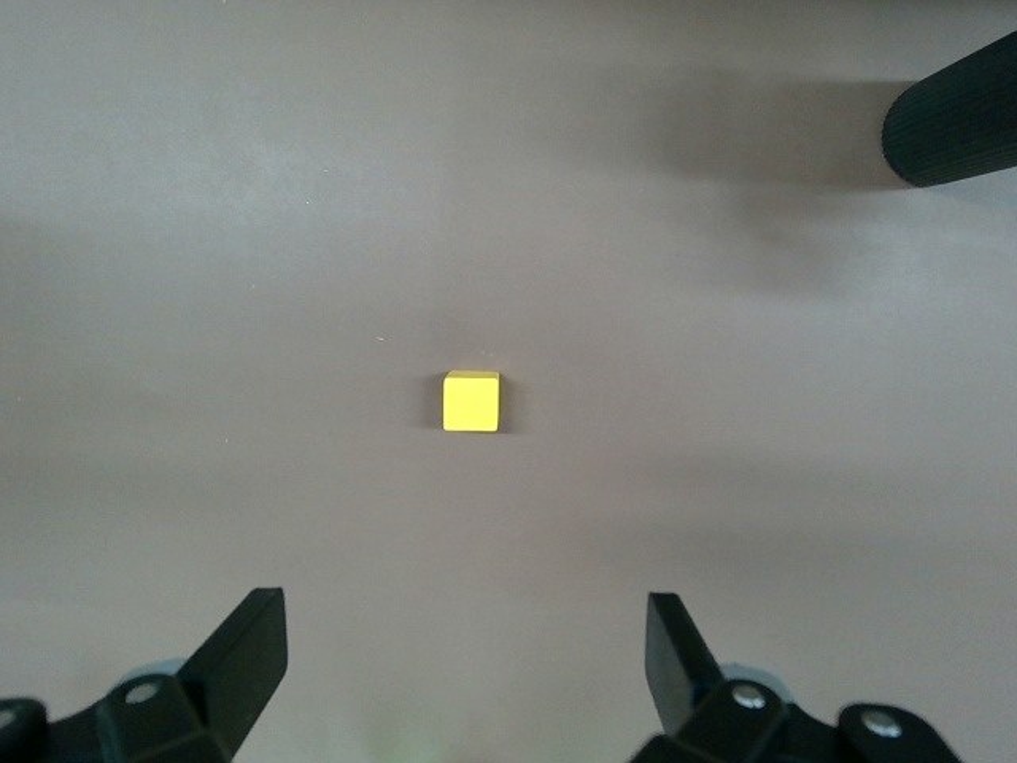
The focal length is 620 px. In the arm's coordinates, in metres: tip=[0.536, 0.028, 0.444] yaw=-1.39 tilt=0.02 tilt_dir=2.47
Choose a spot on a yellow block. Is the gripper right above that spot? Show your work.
Yellow block: at (471, 401)
Going straight down, the gripper lands at: (502, 387)
Offset right in the image: about -0.027 m
Offset up in the image: about -0.005 m
Image right, in the arm's axes = (cos(yaw), sin(yaw)) = (cos(-1.39), sin(-1.39)) = (0.180, -0.984)
Image up, in the arm's axes = (-sin(yaw), cos(yaw)) = (0.984, 0.180)
Move = offset right * image right + offset up * image up = -0.027 * (0.180, -0.984) + (-0.005) * (0.984, 0.180) = (-0.010, 0.026) m
New position = tip + move = (0.536, 0.028) + (-0.010, 0.026) = (0.526, 0.054) m
Length of the move = sqrt((-0.010)^2 + 0.026^2) = 0.028 m
Lined up (within 0.02 m)? 0.028 >= 0.02, so no
